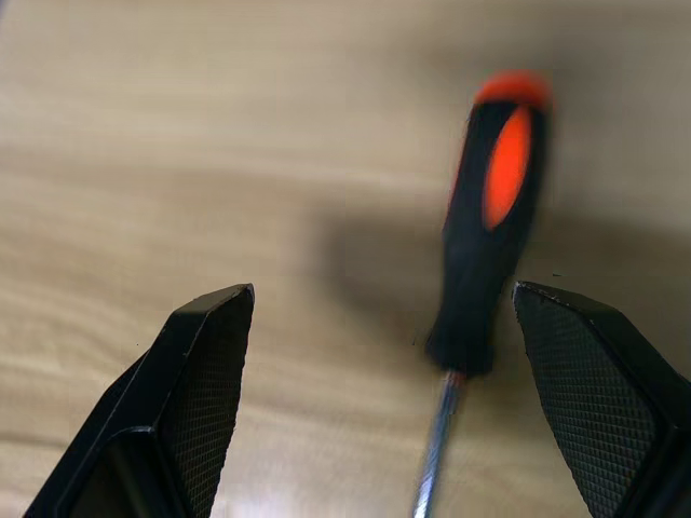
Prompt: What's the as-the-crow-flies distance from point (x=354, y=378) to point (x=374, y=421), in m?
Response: 0.014 metres

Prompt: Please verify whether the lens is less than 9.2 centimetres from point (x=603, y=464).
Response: Yes

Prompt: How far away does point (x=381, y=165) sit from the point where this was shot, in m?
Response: 0.148 metres

